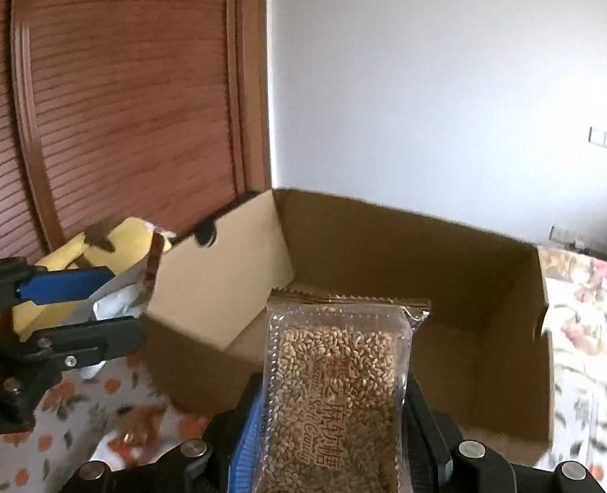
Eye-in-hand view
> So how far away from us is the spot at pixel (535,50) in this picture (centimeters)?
Around 126.6 cm
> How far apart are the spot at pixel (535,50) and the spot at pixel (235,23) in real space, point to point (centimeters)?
Around 139.6 cm
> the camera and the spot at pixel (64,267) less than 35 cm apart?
No
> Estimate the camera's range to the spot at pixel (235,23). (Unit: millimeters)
Around 984 mm
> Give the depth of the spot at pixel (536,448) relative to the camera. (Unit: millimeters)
Around 117 mm
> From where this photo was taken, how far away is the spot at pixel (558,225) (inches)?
Around 61.9 in
